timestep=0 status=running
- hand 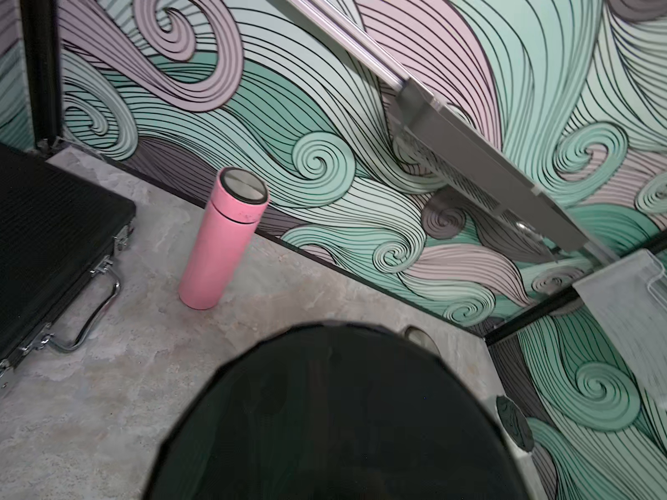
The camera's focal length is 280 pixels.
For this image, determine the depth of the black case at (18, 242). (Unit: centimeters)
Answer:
31.5
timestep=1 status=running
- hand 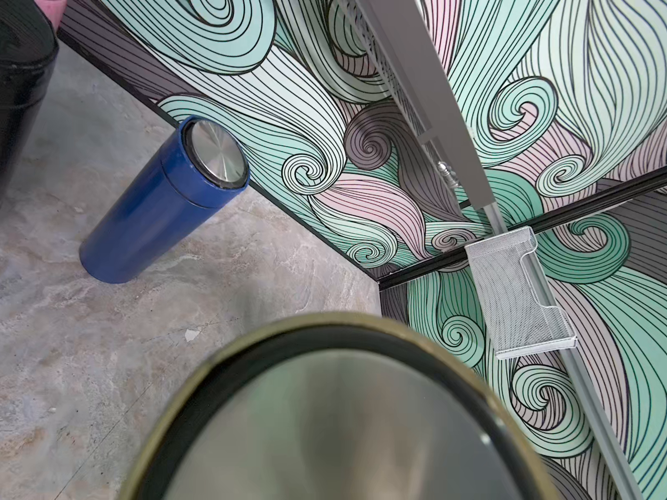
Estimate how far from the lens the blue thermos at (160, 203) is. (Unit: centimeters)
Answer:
23.6
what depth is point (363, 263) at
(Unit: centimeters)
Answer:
91.2
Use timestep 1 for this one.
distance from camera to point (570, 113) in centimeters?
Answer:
52.5
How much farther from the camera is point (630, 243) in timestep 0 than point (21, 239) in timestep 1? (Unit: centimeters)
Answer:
38.6
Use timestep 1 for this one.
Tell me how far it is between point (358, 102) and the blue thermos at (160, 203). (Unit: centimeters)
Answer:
40.1
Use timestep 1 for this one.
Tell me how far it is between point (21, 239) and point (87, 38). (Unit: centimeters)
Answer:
31.9
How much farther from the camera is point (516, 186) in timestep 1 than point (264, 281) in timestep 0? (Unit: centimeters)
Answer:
10.5
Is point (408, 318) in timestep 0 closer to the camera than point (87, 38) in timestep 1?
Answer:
No.
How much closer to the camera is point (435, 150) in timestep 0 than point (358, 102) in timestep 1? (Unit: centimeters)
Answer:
14.1
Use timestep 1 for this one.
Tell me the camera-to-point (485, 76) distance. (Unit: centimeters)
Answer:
47.4
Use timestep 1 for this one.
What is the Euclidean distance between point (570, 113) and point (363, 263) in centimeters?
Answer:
59.1
